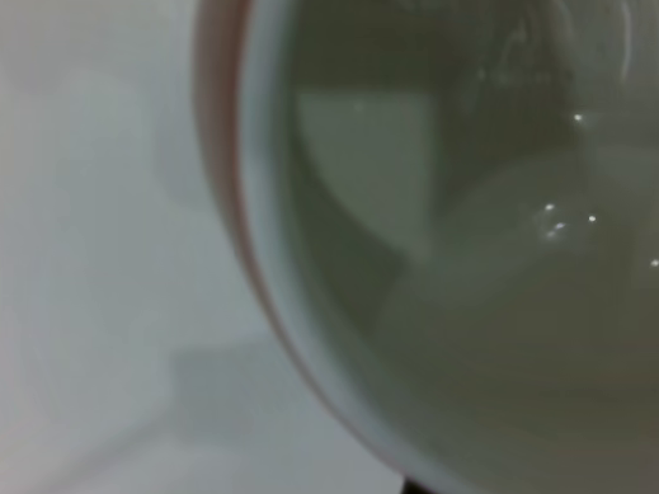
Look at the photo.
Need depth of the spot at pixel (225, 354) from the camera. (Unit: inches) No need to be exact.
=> Looks like 6in.
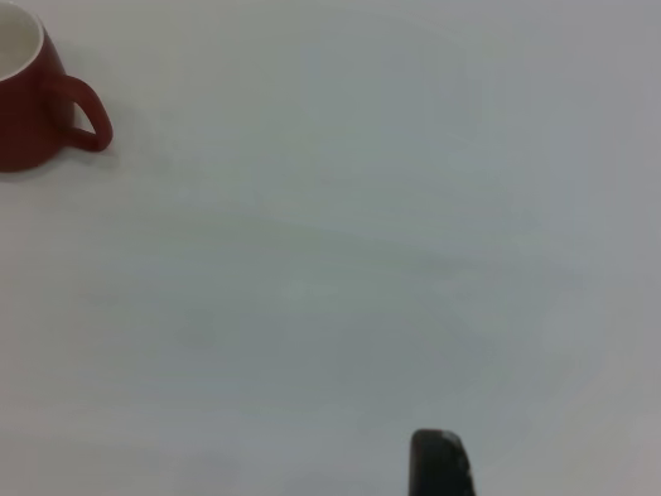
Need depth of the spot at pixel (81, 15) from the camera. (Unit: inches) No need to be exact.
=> Looks like 25in.
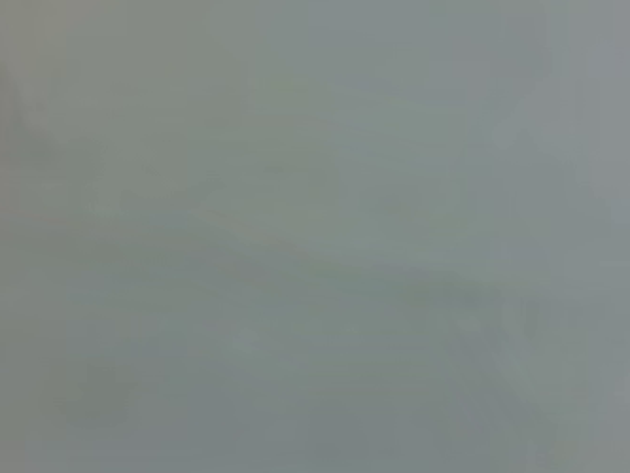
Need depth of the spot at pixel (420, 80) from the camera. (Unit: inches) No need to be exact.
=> Looks like 24in.
